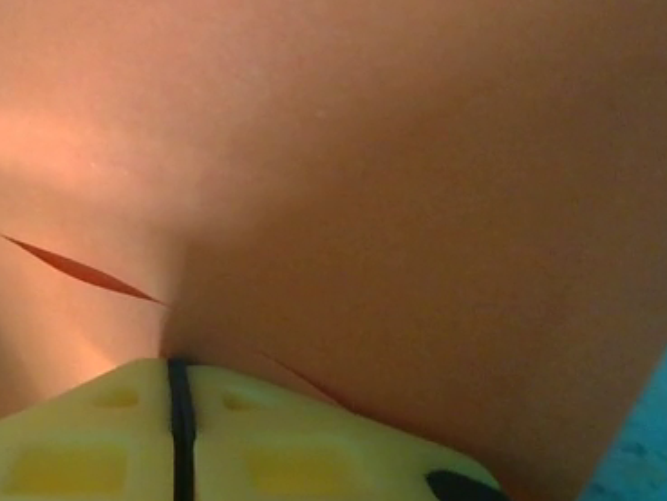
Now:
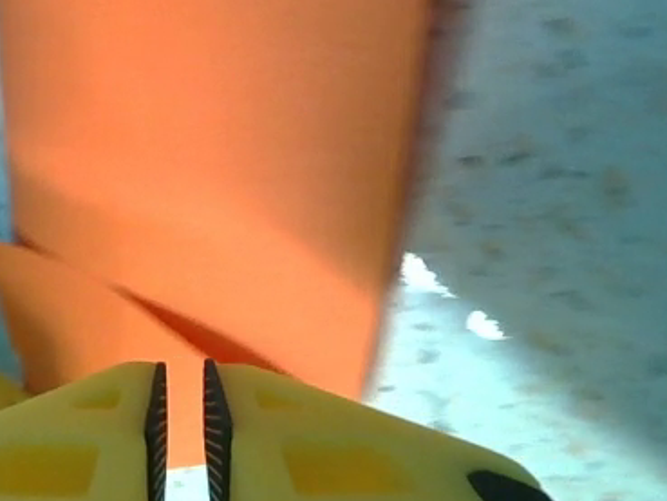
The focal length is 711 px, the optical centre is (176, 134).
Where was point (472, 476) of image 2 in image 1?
on the gripper
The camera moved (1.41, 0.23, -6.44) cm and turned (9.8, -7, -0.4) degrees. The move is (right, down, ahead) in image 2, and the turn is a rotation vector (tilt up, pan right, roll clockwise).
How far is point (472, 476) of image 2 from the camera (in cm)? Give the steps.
Match in image 1: it moves with the camera, so can't triangulate
Depth ~ 6.1 cm
